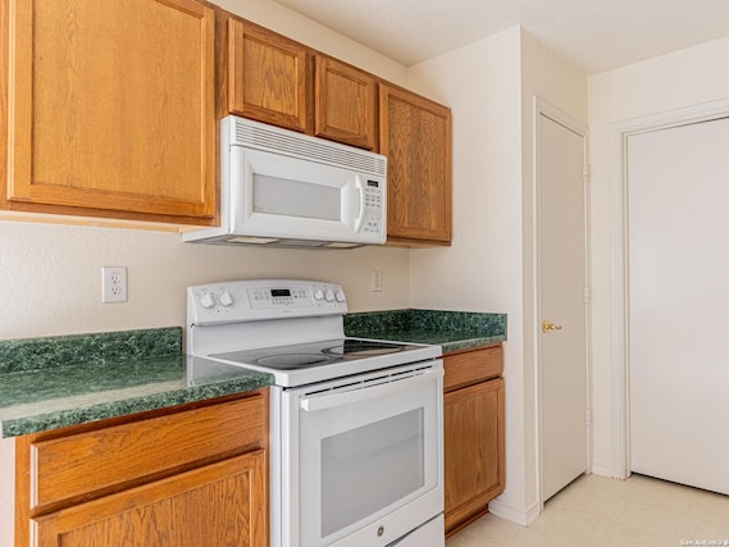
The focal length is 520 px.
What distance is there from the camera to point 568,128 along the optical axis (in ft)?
9.07

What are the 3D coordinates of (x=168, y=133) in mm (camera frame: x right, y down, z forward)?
(-592, -422, 1582)

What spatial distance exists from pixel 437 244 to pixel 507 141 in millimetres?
590

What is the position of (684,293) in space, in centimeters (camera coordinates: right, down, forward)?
(168, 11, 267)

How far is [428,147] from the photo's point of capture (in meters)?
2.49

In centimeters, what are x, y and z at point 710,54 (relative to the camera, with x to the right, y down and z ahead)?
(174, -110, 255)

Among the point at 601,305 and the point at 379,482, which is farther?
the point at 601,305

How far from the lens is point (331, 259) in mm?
2436

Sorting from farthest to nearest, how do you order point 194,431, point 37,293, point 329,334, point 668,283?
point 668,283 → point 329,334 → point 37,293 → point 194,431

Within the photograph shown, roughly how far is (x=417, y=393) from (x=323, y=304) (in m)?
0.63

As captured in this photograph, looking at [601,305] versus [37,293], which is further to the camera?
[601,305]

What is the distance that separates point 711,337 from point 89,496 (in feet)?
9.14

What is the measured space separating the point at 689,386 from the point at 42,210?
2.95 meters

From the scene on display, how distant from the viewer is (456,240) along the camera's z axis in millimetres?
2631

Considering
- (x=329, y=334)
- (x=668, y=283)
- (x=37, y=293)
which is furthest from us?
(x=668, y=283)

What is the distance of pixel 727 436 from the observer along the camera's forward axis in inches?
100

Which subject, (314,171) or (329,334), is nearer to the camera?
(314,171)

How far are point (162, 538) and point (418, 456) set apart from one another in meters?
0.92

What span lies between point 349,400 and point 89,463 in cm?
71

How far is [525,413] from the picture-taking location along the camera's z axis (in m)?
2.39

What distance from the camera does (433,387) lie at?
1.93 m

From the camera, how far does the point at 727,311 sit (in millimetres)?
2538

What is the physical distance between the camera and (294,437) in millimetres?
1465
